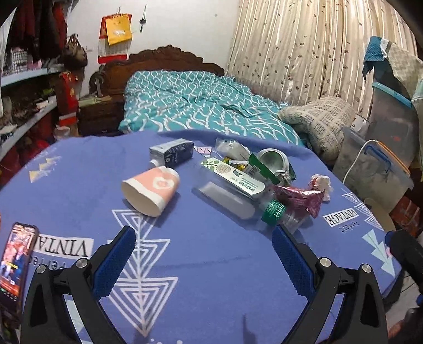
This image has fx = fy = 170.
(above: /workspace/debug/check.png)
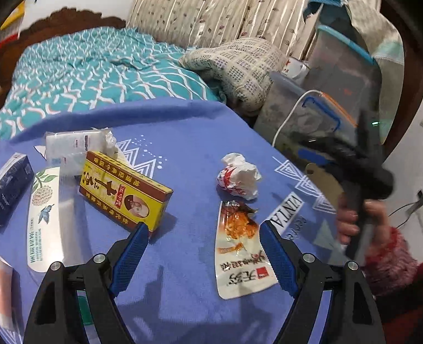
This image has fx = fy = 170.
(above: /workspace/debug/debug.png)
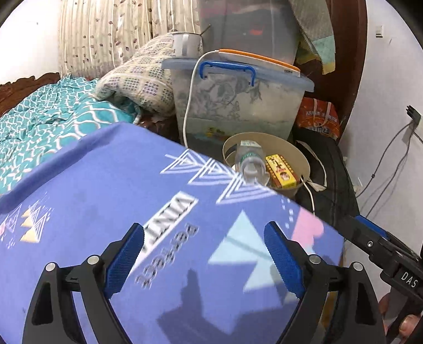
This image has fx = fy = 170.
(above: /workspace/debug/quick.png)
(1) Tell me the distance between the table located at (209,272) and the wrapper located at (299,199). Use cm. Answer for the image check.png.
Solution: Roughly 16.7 cm
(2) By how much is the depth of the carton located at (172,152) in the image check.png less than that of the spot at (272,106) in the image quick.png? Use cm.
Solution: 5.9 cm
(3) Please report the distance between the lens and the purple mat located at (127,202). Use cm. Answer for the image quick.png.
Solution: Roughly 23.8 cm
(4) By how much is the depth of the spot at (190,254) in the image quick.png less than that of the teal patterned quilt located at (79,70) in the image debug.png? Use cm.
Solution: 37.2 cm
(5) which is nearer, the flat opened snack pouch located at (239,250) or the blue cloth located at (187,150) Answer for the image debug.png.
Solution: The flat opened snack pouch
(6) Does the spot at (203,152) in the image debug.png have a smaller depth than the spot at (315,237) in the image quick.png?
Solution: No
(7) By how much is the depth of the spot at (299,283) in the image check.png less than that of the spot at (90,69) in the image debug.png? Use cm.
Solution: 50.5 cm
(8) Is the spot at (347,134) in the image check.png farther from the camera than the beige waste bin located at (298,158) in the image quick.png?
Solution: Yes
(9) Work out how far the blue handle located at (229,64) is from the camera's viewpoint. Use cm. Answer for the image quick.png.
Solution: Roughly 36.3 cm
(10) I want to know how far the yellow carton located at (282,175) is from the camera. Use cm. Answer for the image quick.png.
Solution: Roughly 37.6 cm
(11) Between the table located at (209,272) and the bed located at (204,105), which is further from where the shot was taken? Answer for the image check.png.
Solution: The bed
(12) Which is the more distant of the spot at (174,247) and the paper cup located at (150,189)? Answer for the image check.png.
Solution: The paper cup located at (150,189)
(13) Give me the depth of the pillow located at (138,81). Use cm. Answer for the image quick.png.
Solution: Roughly 49.3 cm
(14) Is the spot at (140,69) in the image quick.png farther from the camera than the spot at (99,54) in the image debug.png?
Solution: No
